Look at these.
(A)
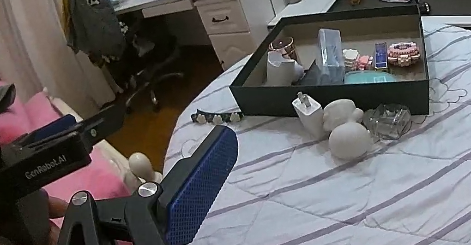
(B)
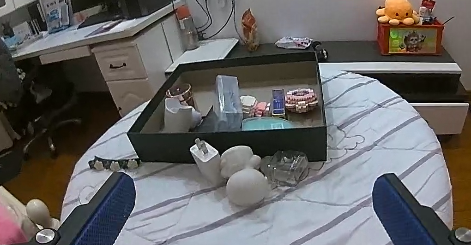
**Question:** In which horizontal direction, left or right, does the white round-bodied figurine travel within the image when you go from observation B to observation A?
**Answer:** Right

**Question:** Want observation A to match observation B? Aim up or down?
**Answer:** Up

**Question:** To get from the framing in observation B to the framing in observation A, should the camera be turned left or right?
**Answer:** Left

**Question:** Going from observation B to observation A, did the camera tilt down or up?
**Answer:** Down

